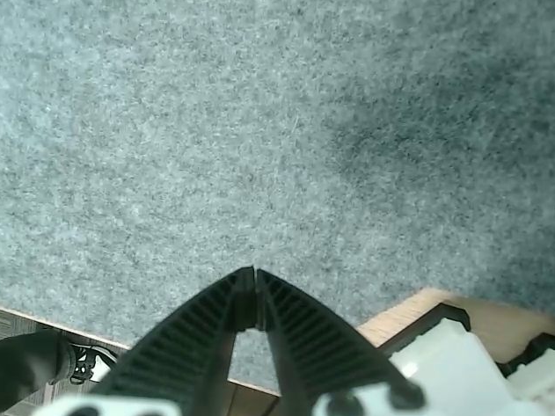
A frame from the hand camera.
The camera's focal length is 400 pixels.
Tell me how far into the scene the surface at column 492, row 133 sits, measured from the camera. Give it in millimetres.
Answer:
about 177 mm
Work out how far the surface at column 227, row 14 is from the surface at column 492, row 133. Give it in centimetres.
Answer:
about 12.8 cm
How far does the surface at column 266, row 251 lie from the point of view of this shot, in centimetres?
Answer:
about 20.5 cm
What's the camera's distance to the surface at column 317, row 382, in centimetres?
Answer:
about 8.3 cm
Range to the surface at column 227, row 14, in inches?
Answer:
about 6.9 in
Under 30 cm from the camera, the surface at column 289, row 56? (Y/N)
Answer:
Y
